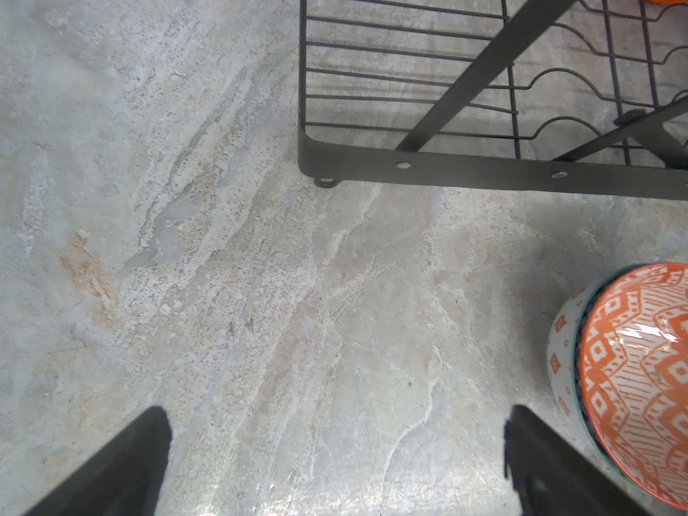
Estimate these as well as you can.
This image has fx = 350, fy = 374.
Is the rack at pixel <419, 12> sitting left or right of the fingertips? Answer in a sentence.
The rack at pixel <419, 12> lies to the gripper's right.
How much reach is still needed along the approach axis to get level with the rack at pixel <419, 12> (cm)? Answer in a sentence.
The approach depth from the fingertips to the rack at pixel <419, 12> is about 24.7 centimeters.
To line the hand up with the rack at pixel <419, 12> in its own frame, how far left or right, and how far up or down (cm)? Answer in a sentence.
The sideways and vertical offset from the gripper's axis to the rack at pixel <419, 12> is 6.3 centimeters to the right and 10.3 centimeters up.
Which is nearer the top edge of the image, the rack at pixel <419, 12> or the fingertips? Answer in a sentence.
The rack at pixel <419, 12> is nearer the top of the image than the fingertips.
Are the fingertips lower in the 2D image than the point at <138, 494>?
No.
